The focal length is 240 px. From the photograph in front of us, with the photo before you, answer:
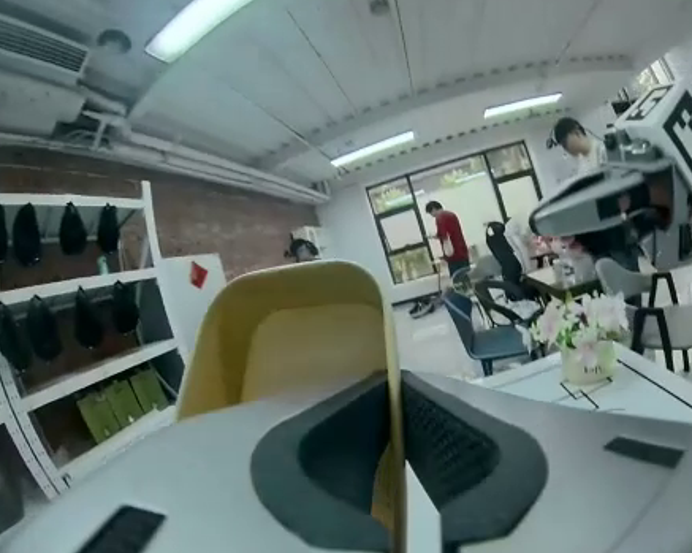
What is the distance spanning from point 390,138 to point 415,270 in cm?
276.6

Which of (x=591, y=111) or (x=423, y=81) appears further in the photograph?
(x=591, y=111)

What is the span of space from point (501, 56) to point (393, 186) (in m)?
2.988

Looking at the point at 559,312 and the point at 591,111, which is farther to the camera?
the point at 591,111

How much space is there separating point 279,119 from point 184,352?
2562 mm

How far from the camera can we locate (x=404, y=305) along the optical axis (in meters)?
5.083

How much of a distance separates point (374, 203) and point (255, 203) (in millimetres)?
2322

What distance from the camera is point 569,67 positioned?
157.9 centimetres

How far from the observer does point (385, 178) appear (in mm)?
4530

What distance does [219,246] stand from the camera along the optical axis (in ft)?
9.096

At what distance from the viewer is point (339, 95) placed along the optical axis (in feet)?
7.454

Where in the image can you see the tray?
(293,335)

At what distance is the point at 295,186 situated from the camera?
379.4cm

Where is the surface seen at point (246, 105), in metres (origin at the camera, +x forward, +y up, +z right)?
(2.081, 1.721, -1.100)

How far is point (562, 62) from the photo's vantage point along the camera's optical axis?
159.3cm

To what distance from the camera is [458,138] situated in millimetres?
3891

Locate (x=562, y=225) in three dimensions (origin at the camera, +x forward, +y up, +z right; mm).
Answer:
(166, 44, 202)

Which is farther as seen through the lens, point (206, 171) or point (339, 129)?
point (339, 129)
